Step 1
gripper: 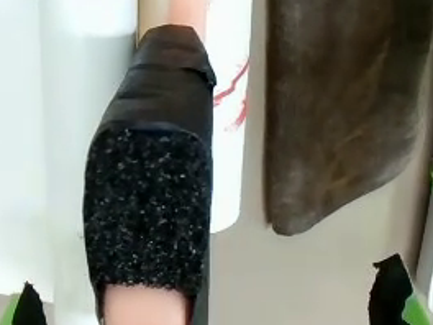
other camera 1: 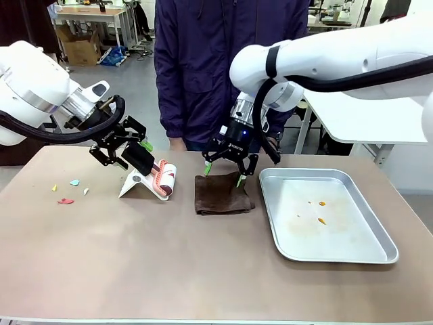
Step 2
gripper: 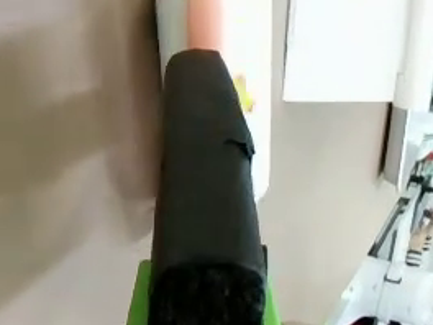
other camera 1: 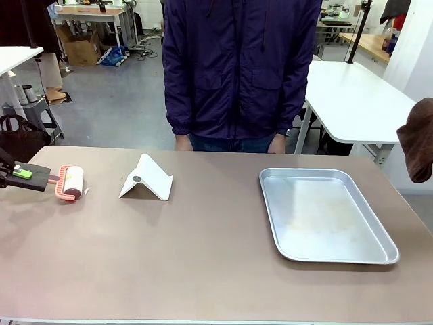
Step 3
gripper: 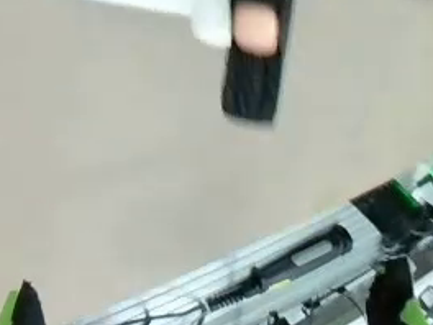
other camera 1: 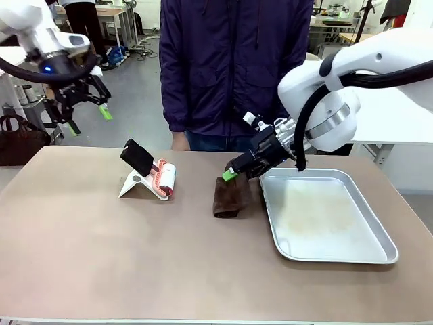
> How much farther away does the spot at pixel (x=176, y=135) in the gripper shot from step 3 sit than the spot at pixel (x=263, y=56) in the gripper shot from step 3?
About 229 millimeters
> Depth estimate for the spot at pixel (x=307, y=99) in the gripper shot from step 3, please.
About 488 millimeters
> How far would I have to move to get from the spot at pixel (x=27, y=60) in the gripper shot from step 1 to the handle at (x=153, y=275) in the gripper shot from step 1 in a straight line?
About 89 millimeters
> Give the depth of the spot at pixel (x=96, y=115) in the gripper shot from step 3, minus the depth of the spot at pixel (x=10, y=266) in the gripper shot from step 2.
189 millimeters
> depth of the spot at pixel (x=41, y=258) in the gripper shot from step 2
About 207 millimeters
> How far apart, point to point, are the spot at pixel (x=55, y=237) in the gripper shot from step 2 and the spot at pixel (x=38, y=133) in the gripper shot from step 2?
About 42 millimeters
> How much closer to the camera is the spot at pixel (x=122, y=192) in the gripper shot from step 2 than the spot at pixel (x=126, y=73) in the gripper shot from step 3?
126 millimeters
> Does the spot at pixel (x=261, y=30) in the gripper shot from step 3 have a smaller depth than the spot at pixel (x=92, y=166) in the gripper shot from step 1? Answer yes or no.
No
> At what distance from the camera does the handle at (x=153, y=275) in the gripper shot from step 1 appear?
About 99 millimeters
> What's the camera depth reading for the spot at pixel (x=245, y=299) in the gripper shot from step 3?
About 960 millimeters
